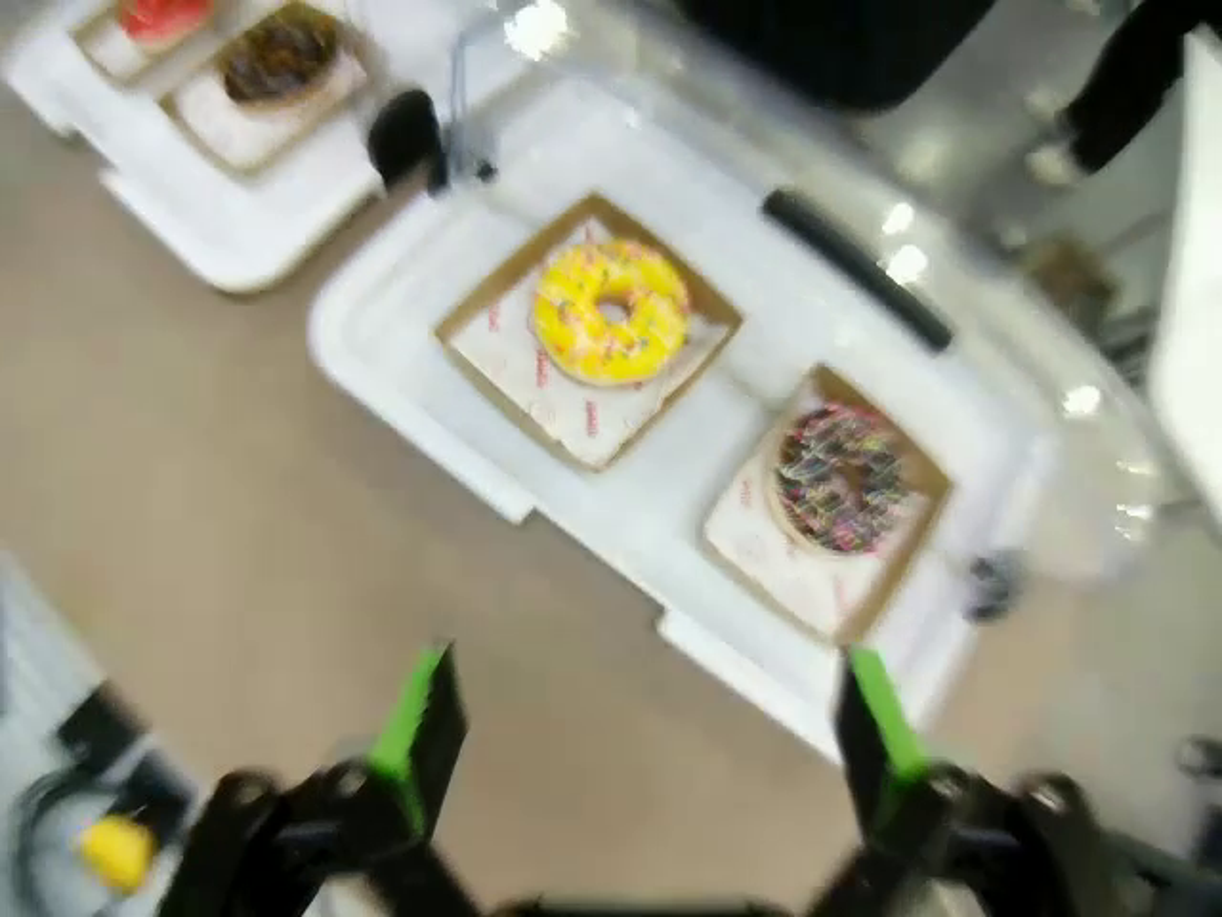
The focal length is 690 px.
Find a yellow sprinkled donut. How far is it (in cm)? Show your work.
Position in the image: (600, 352)
Edge pixels: (533, 312), (686, 312)
Size in the image = 686 − 533 = 153 px
Actual size ≈ 9.2 cm
Distance = focal length × actual size / size in the image = 690 × 9.2 / 153 = 41.5 cm
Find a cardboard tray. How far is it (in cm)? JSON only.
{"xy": [711, 304], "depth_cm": 42.5}
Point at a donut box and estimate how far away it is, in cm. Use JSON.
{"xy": [825, 591], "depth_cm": 42.6}
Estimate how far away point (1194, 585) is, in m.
1.359
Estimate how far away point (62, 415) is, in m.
0.365
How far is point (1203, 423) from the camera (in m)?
0.563
